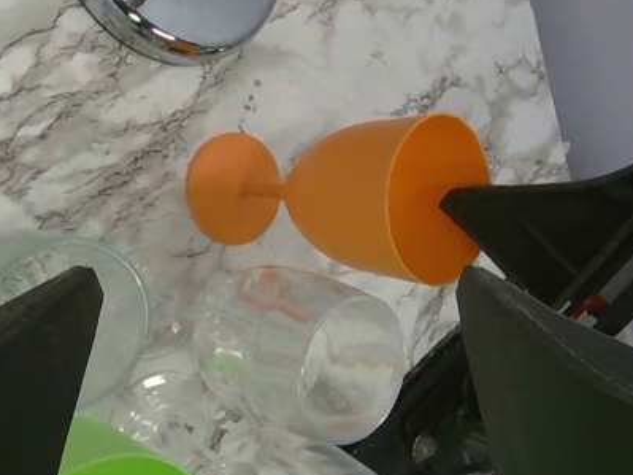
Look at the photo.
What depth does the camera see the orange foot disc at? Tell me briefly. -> It's 41.3 cm away.
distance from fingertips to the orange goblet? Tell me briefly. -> Around 13.4 cm to the orange goblet.
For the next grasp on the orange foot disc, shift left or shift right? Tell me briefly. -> That's left.
